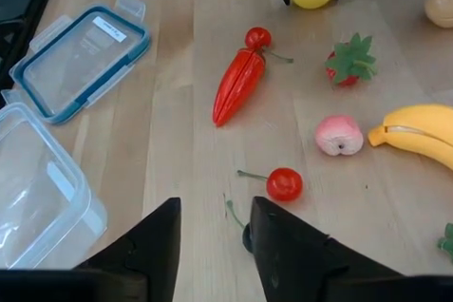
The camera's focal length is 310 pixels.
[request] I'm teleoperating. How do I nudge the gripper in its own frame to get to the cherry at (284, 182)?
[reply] Right 5.6 cm / down 3.5 cm / forward 10.3 cm.
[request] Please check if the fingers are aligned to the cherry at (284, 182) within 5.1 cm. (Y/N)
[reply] N.
